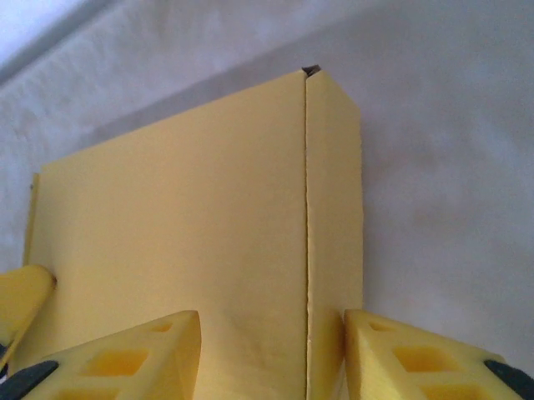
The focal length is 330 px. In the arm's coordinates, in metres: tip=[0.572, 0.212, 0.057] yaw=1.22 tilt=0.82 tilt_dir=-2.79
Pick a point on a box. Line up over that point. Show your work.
Box: at (219, 210)
Where the gripper would land: (269, 327)
Offset right in the picture ≈ -0.018 m
Offset up in the picture ≈ 0.035 m
Picture right, in the arm's axes = (cos(yaw), sin(yaw)) = (cos(1.22), sin(1.22)) = (0.344, 0.939)
Picture up, in the arm's axes = (-sin(yaw), cos(yaw)) = (-0.939, 0.344)
Move = offset right × picture right + offset up × picture up = -0.018 × (0.344, 0.939) + 0.035 × (-0.939, 0.344) = (-0.039, -0.005) m
Goal = tip + move = (0.572, 0.212) + (-0.039, -0.005) = (0.533, 0.207) m
Distance to move = √((-0.039)² + (-0.005)²) = 0.039 m
Lined up to begin with (within 0.02 m)? 0.039 ≥ 0.02, so no
